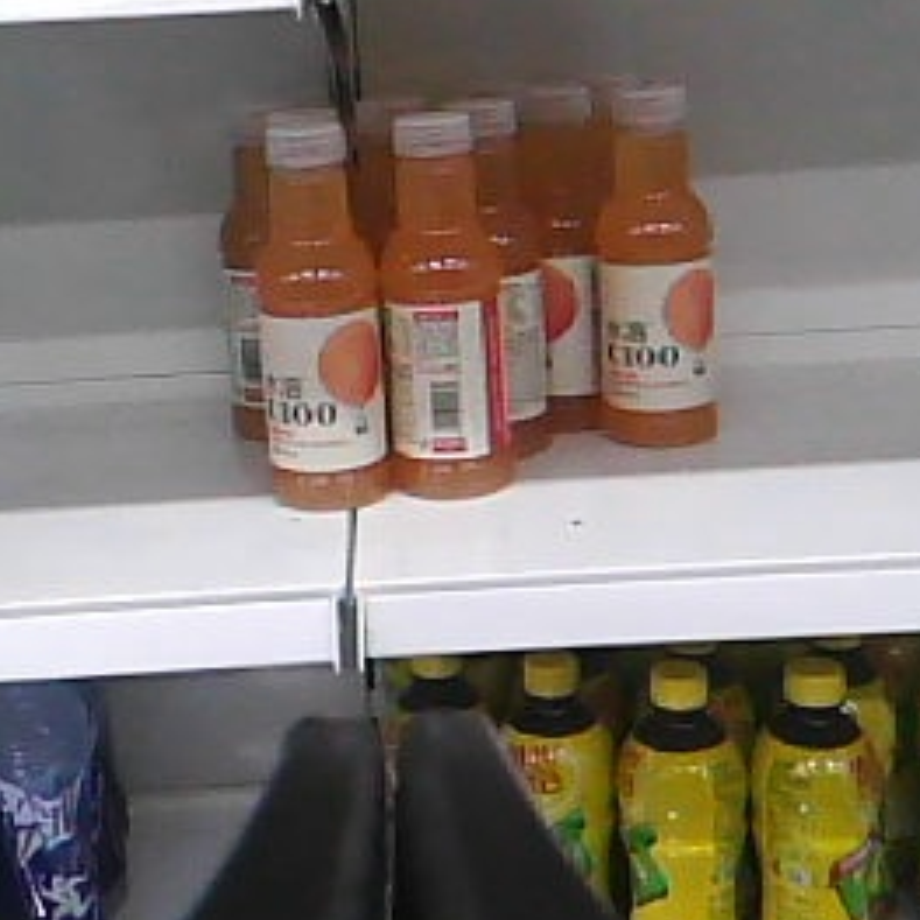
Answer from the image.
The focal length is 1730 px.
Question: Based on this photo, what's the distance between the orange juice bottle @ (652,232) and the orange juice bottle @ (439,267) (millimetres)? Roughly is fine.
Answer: 135

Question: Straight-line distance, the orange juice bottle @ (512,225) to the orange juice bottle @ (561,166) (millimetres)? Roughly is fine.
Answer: 74

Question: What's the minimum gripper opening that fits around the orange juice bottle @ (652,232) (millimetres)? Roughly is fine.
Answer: 58

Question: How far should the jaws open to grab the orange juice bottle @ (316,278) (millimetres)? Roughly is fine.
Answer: 59

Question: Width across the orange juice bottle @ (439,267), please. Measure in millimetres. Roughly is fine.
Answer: 57

